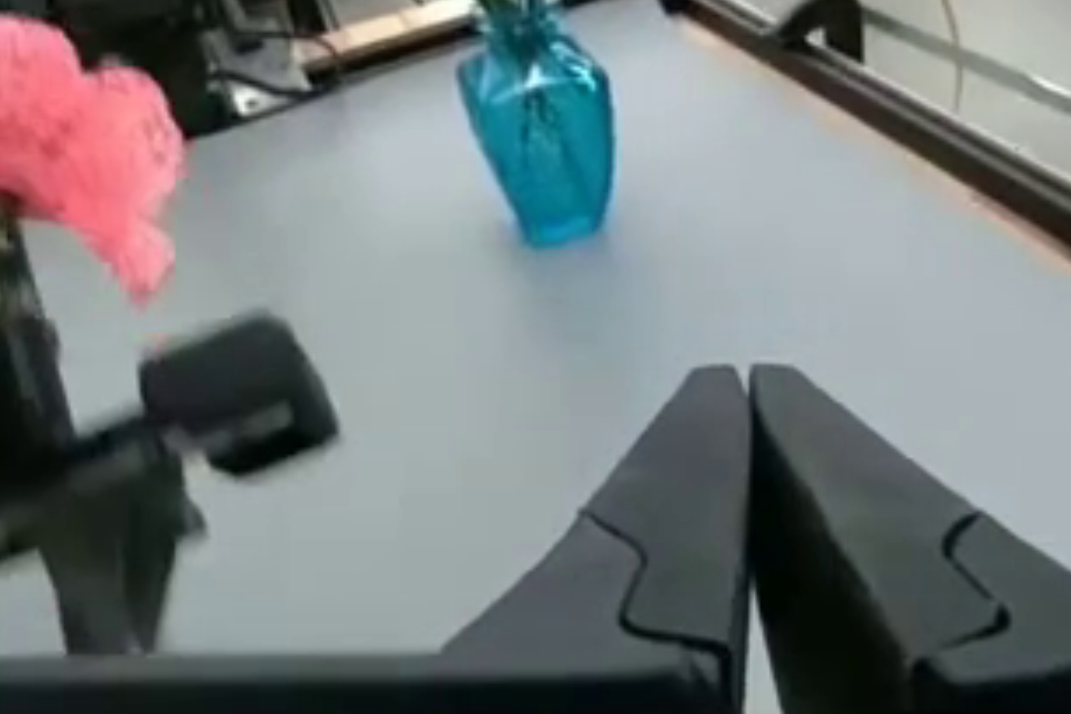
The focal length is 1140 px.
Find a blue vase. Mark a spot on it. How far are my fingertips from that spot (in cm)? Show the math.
Where the fingertips would meet: at (750, 421), depth ≈ 10.9 cm
Blue vase: at (533, 82), depth ≈ 58.3 cm
Ahead = object depth − fingertip depth = 58.3 − 10.9 = 47.4 cm
Right of the fingertips ≈ -6.5 cm
Down from the fingertips ≈ -9.3 cm
Total distance = √(ahead² + right² + down²) = √(47.4² + (-6.5)² + (-9.3)²) = 48.7 cm
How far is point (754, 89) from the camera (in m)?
0.758
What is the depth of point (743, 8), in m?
0.861
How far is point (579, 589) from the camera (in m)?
0.064
